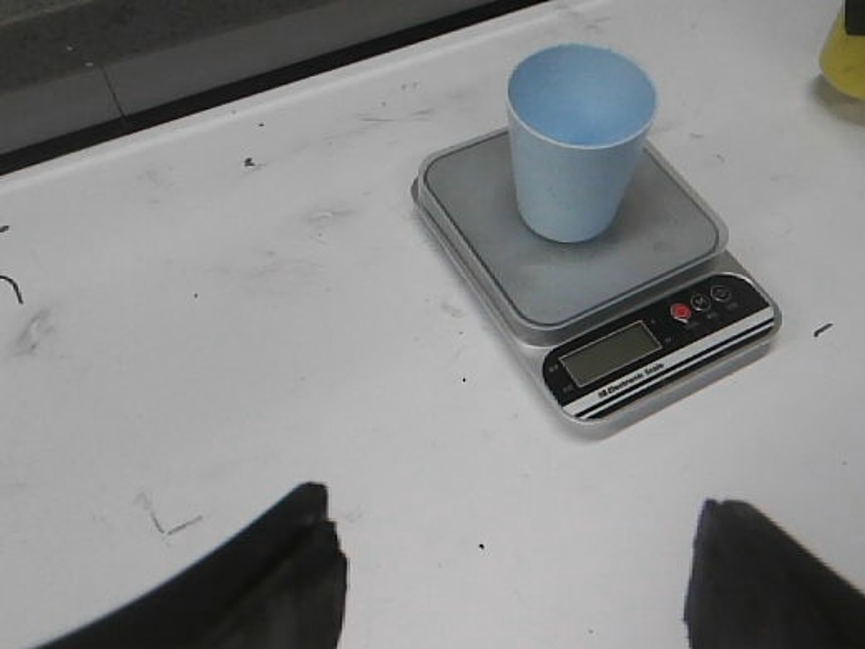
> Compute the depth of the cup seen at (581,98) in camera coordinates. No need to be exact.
Roughly 432 mm from the viewpoint.
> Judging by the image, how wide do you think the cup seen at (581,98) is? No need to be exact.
Roughly 65 mm.
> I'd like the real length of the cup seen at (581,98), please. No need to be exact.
It measures roughly 99 mm.
